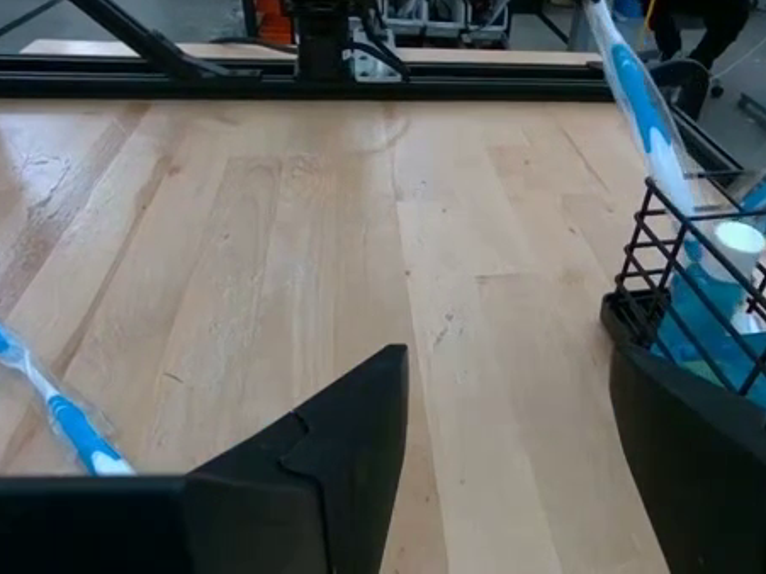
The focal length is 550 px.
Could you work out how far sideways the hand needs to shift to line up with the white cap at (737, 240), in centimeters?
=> right 11.8 cm
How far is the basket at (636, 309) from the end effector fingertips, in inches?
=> 8.9 in
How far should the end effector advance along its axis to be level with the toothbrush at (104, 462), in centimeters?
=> 9.7 cm
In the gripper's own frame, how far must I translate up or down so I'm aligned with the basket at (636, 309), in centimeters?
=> down 7.6 cm
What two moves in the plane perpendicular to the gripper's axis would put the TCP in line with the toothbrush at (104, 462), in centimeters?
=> left 16.5 cm / down 10.6 cm
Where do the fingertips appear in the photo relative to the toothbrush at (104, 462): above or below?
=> above
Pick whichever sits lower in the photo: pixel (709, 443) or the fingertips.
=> pixel (709, 443)
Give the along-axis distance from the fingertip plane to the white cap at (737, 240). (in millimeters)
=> 143 mm
